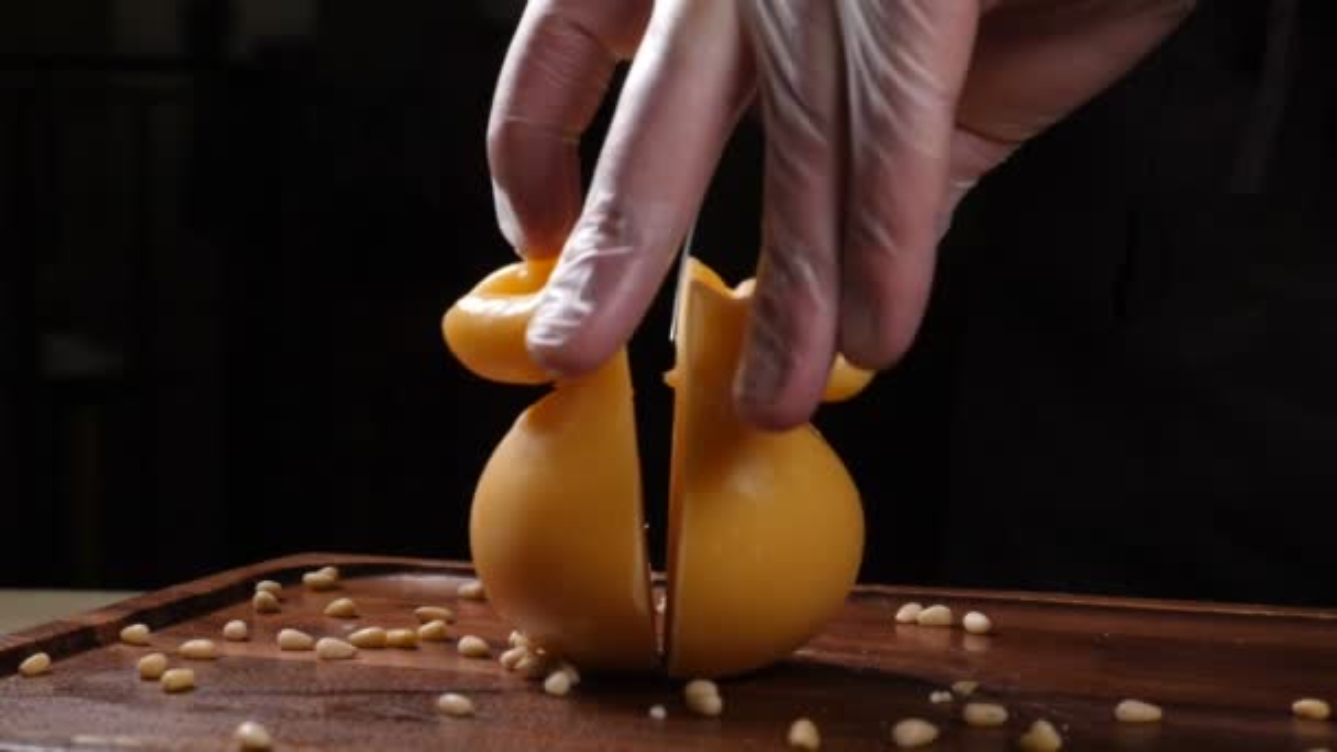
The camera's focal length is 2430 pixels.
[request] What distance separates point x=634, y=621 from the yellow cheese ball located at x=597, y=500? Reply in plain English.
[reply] Point x=634, y=621 and the yellow cheese ball located at x=597, y=500 sit about 2.6 cm from each other.
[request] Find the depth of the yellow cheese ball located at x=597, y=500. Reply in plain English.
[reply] The camera depth at the yellow cheese ball located at x=597, y=500 is 50.2 cm.
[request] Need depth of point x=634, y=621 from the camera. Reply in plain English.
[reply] The distance between the lens and point x=634, y=621 is 50.3 cm.
